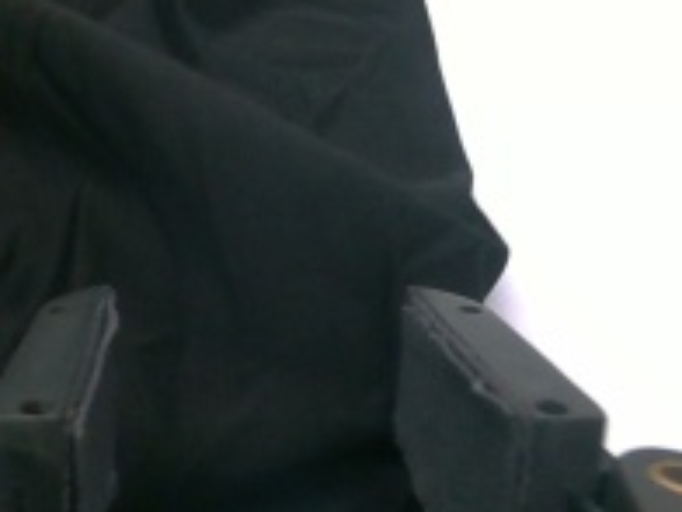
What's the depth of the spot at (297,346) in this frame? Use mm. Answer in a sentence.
Its depth is about 133 millimetres.
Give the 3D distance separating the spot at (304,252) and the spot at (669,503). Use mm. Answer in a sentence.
It's about 86 millimetres.
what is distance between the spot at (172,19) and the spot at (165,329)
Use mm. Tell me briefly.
~95 millimetres
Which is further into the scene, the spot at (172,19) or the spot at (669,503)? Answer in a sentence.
The spot at (172,19) is further.
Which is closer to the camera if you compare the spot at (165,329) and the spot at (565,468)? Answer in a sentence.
The spot at (565,468) is in front.
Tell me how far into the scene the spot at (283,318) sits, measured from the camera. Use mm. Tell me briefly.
About 136 millimetres from the camera.
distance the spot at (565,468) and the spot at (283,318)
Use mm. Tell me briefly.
roughly 70 millimetres
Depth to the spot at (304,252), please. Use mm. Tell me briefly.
144 millimetres from the camera.
